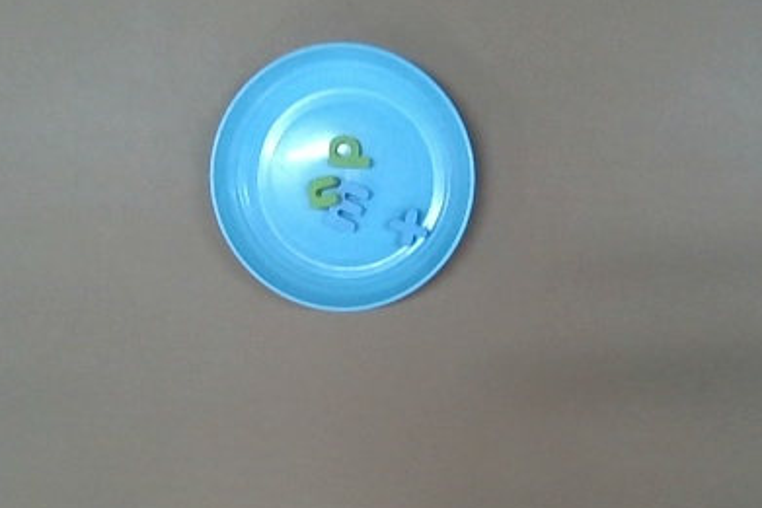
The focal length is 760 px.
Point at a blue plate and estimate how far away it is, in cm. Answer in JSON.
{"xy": [342, 160], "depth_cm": 58.1}
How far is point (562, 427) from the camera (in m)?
0.62
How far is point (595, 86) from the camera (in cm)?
57.4
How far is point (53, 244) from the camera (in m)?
0.61
